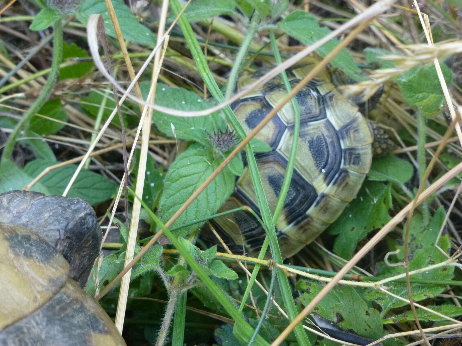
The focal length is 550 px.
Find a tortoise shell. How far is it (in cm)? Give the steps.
Pixel: (314, 160)
Edges: (253, 253), (332, 69)
Size in the image = √((332 − 253)² + (253 − 69)²) = 200 px
Physical size ≈ 11.3 cm
Distance from the camera = focal length × physical size ÷ size in the image = 550 × 11.3 ÷ 200 = 31.1 cm
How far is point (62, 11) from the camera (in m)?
0.27
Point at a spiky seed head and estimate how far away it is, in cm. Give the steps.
Pixel: (223, 139)
Edges: (210, 141), (237, 138)
Size in the image = √((237 − 210)² + (141 − 138)²) = 27 px
Physical size ≈ 1.3 cm
Distance from the camera = focal length × physical size ÷ size in the image = 550 × 1.3 ÷ 27 = 26.5 cm
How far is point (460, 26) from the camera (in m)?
0.31
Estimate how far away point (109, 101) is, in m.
0.34
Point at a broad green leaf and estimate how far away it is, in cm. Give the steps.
Pixel: (416, 261)
Edges: (383, 315), (443, 208)
Size in the image = √((443 − 383)² + (315 − 208)²) = 123 px
Physical size ≈ 6.3 cm
Distance from the camera = focal length × physical size ÷ size in the image = 550 × 6.3 ÷ 123 = 28.2 cm
